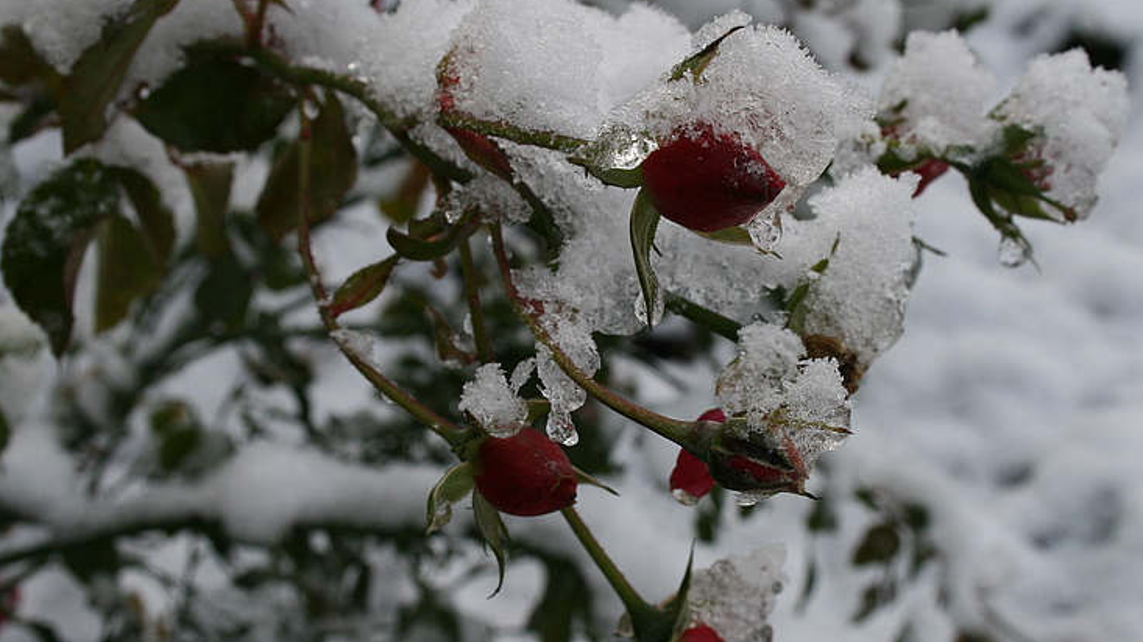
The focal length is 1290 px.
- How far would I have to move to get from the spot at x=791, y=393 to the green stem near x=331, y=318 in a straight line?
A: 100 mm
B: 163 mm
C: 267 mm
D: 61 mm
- D
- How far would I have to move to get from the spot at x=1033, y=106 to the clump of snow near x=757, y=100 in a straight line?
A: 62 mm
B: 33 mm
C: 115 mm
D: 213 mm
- A
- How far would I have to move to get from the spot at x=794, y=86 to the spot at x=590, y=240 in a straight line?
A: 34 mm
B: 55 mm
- A
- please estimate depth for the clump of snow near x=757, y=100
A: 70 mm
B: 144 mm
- B
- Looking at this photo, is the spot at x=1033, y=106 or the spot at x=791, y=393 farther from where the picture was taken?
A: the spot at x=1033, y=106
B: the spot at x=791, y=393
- A
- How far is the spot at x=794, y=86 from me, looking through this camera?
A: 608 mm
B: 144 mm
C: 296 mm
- B
